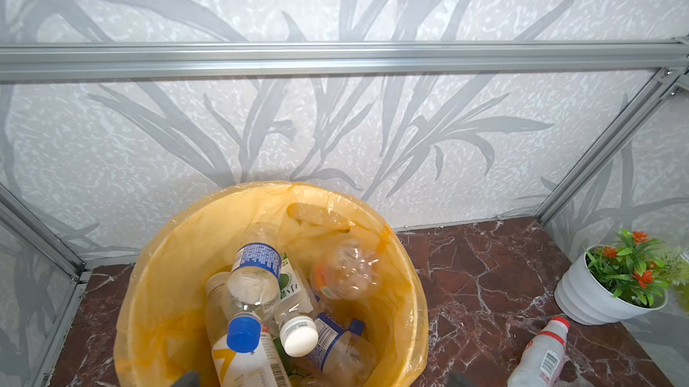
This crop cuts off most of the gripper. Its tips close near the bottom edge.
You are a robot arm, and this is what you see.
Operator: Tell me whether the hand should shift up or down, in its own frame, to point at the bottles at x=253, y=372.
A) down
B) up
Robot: A)
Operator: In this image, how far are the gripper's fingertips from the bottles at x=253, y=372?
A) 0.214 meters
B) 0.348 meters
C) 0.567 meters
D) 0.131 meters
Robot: A)
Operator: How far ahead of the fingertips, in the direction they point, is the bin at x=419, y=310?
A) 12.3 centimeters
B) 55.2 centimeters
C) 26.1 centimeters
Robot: A)
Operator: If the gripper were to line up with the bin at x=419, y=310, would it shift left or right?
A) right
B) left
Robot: A)
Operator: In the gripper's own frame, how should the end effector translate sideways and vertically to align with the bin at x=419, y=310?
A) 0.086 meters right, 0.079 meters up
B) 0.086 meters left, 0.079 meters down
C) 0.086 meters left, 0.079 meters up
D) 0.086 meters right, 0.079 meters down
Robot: D)
